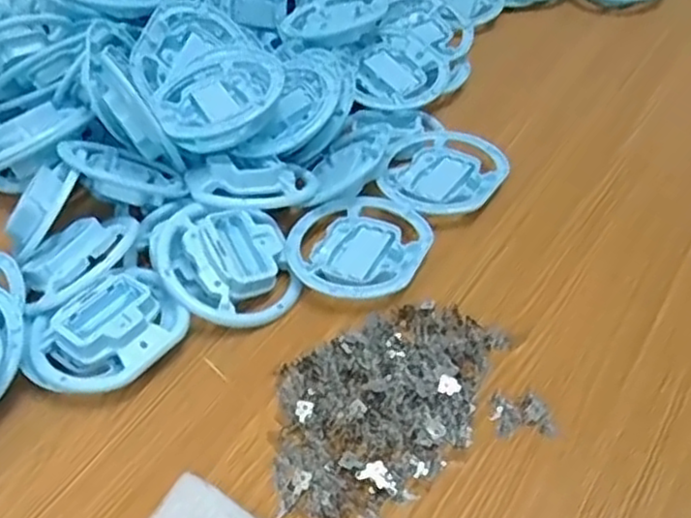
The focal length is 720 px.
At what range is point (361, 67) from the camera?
2.244ft

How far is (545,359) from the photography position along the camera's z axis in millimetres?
465

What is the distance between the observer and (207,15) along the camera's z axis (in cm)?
66.1

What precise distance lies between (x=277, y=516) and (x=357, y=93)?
389mm

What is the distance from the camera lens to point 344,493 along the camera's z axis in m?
0.401

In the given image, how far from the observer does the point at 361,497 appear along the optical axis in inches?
15.71

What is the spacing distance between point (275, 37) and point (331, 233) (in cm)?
28.5

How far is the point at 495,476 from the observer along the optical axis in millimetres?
411

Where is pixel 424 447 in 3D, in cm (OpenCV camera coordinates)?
(4.6, 11.2, 41.8)

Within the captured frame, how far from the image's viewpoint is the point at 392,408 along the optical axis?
0.441 metres

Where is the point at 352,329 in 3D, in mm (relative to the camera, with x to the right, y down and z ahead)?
(5, 49, 492)

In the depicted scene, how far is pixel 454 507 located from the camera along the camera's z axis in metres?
0.397

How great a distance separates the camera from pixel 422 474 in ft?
1.350

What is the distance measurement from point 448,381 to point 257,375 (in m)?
0.125

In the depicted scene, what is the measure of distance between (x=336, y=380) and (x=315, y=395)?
1.7 cm

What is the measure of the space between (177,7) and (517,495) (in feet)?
1.671

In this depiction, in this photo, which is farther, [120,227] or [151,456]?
[120,227]

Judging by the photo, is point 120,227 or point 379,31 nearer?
point 120,227

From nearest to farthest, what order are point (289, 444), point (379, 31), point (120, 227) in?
point (289, 444)
point (120, 227)
point (379, 31)

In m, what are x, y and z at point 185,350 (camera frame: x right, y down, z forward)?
(-0.110, 0.064, 0.490)

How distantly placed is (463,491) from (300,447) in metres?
0.099

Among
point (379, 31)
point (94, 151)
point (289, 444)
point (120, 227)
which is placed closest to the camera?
point (289, 444)
